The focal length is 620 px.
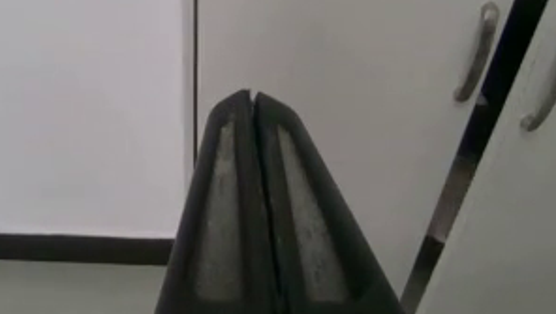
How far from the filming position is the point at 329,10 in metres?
0.48

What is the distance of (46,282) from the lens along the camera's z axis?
107.0 cm

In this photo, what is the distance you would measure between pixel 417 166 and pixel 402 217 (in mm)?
73

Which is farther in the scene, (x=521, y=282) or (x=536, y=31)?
(x=521, y=282)

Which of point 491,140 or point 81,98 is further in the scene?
point 81,98

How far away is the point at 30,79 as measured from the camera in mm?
838

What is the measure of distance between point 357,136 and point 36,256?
75.4 centimetres

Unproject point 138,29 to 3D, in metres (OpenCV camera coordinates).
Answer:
(-0.187, -0.170, 0.796)

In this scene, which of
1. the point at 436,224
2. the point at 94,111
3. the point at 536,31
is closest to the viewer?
the point at 536,31

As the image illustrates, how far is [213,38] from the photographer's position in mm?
488

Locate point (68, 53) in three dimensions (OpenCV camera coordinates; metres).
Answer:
(-0.288, -0.142, 0.812)

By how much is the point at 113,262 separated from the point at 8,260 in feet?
0.64

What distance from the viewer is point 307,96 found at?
1.765ft

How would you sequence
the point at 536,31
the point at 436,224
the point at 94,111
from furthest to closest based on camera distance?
1. the point at 94,111
2. the point at 436,224
3. the point at 536,31

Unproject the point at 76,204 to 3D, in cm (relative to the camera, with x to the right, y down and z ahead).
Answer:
(-34.4, 8.0, 101.4)

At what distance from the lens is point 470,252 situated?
0.70 meters

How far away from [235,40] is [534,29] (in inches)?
9.54

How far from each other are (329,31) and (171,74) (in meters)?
0.40

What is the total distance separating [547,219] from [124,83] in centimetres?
55.2

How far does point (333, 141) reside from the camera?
0.58 meters

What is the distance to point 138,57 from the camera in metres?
0.82

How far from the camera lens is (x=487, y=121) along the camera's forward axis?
591 millimetres
